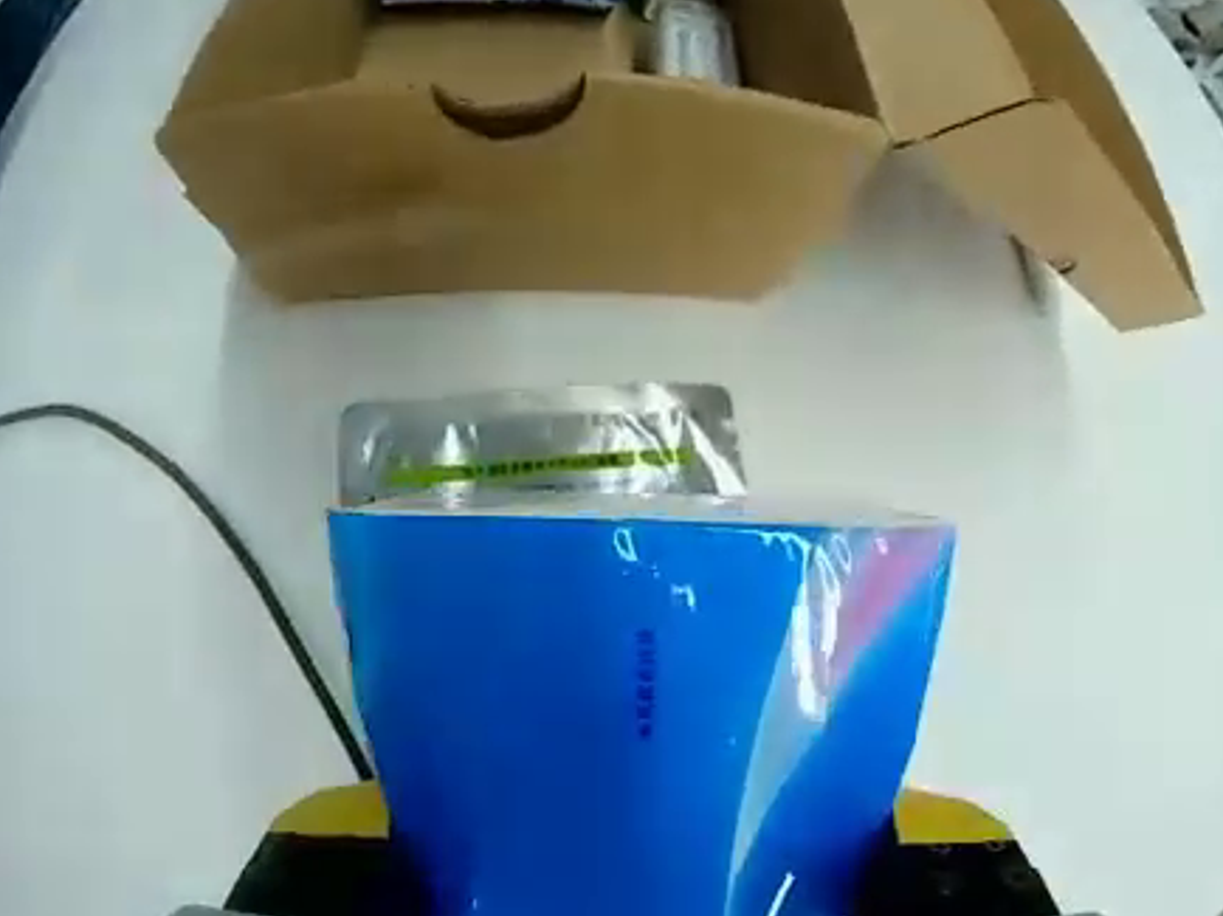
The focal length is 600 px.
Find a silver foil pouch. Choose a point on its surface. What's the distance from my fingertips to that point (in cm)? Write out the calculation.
Where the fingertips would meet: at (666, 769), depth ≈ 12.8 cm
Silver foil pouch: at (539, 443), depth ≈ 15.9 cm
Ahead = object depth - fingertip depth = 15.9 - 12.8 = 3.1 cm
Right of the fingertips ≈ -3.2 cm
Down from the fingertips ≈ -7.8 cm
Total distance = sqrt(ahead^2 + right^2 + down^2) = sqrt(3.1^2 + (-3.2)^2 + (-7.8)^2) = 9.0 cm
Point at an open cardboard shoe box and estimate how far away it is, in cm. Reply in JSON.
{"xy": [522, 164], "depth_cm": 10.1}
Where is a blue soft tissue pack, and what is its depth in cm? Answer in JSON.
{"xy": [632, 784], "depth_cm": 6.8}
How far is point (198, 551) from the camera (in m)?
0.155
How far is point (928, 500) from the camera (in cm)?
17.9
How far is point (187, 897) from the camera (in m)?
0.144
